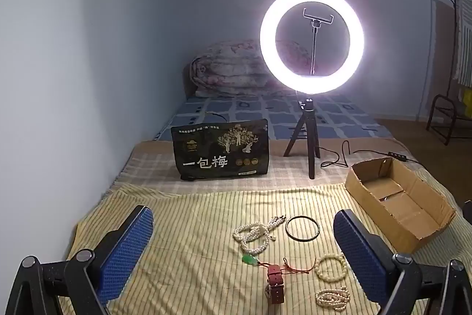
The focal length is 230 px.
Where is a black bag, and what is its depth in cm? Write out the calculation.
Location: (206, 150)
Edge pixels: (174, 153), (268, 146)
Span in pixels = √((268 − 174)² + (153 − 146)²) = 94 px
True span ≈ 23.8 cm
Distance = focal length × true span ÷ span in pixels = 230 × 23.8 ÷ 94 = 58.2 cm
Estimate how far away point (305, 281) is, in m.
0.310
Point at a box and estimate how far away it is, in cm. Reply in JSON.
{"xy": [405, 207], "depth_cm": 42.2}
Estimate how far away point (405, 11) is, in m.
1.351
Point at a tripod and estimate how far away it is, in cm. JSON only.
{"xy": [308, 116], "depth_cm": 56.0}
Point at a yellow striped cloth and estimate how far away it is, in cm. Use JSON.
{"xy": [190, 288], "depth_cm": 30.5}
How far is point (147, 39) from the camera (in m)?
0.748
